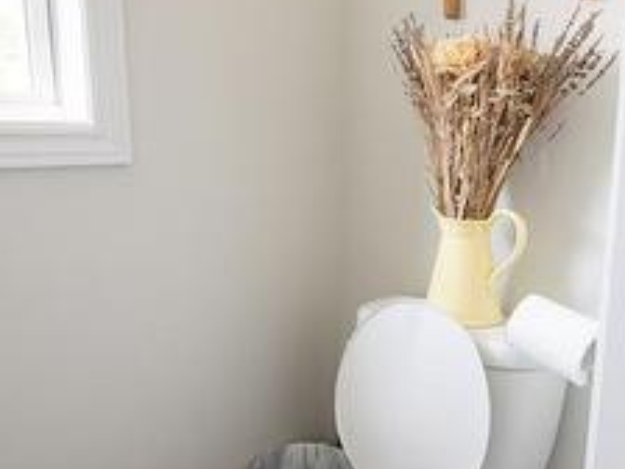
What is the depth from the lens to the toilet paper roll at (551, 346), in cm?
99.5
